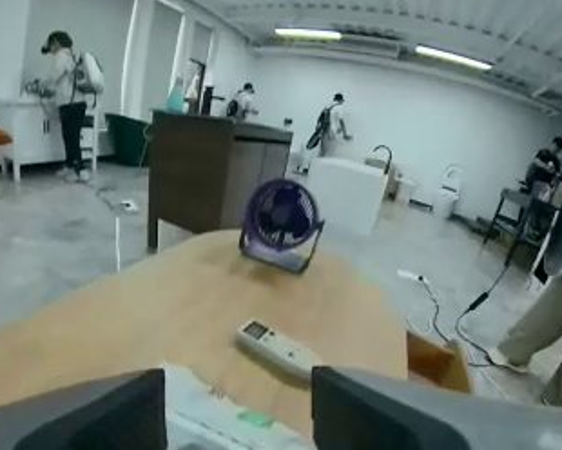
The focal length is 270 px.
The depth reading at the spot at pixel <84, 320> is 1.0ft.
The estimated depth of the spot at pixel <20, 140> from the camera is 5.9ft.
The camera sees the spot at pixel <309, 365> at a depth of 1.0ft.
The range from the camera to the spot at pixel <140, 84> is 10.9ft.
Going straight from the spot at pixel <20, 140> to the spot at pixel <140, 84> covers 6.6ft.
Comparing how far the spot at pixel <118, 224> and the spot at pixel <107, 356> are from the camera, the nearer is the spot at pixel <107, 356>.
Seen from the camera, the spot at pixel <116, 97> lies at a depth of 10.3ft.
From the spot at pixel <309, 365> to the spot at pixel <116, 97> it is 13.5ft.
